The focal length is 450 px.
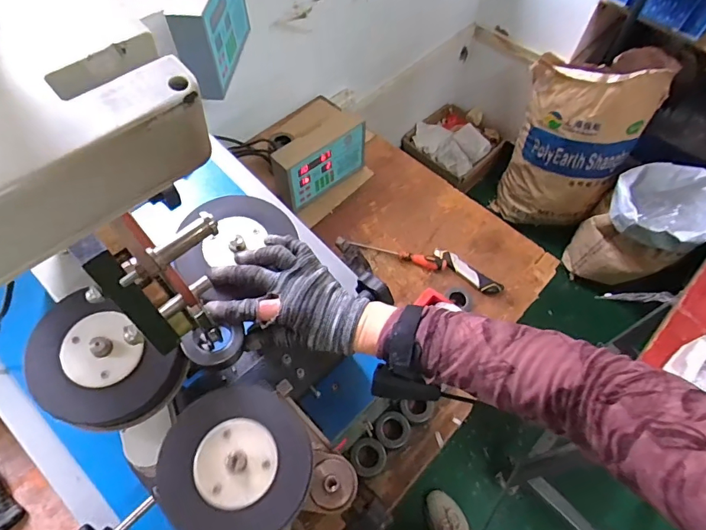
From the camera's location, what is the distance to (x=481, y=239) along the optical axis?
3.396 feet

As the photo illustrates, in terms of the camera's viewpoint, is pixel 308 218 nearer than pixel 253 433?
No

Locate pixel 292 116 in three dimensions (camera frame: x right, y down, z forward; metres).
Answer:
(-0.157, -0.387, 1.178)

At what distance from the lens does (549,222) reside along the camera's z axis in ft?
5.573

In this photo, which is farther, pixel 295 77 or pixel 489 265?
pixel 295 77

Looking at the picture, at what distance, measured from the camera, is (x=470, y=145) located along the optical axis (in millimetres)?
1779

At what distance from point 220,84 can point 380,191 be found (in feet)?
1.478

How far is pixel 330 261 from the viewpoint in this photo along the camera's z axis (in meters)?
0.759

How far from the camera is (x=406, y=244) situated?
1016 millimetres

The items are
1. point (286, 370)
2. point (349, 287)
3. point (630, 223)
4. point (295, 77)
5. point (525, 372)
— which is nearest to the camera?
point (525, 372)

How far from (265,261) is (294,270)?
3.2 cm

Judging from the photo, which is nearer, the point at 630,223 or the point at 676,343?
the point at 676,343

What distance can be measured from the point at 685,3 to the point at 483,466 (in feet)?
4.603

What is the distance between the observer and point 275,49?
104.5 centimetres

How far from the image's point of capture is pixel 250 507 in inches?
15.27

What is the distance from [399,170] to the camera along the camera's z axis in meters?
1.126

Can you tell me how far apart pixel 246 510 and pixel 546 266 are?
0.831 meters

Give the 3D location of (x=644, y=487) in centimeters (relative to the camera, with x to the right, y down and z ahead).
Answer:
(18.9, 14.4, 29.3)

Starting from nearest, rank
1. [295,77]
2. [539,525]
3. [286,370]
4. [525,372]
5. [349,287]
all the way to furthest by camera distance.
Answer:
[525,372] → [286,370] → [349,287] → [295,77] → [539,525]

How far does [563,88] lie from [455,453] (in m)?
1.163

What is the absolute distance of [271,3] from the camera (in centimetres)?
96.9

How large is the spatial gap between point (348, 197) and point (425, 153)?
0.783 metres

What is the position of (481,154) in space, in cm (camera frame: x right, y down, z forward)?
(50.0, -42.8, 175.1)
